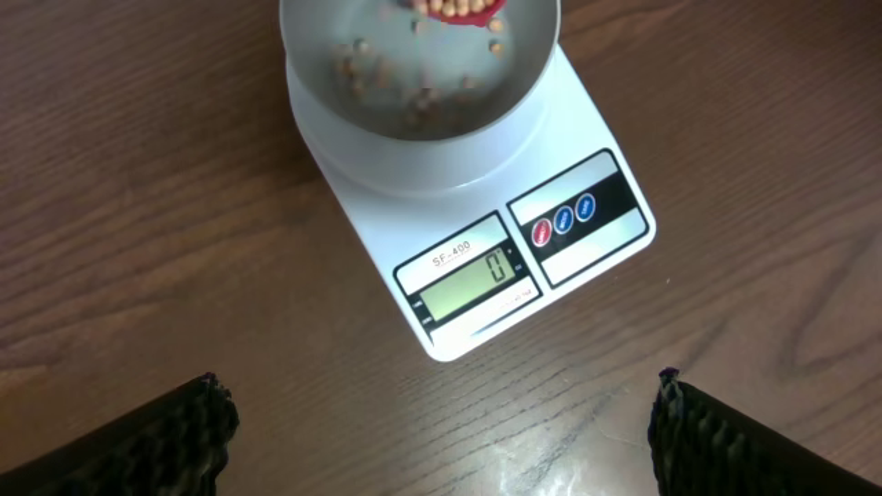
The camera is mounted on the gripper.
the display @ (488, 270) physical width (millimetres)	19
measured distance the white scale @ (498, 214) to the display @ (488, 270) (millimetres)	32
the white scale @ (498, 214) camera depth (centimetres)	25.0
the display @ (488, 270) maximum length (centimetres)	5.2
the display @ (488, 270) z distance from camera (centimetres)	25.1
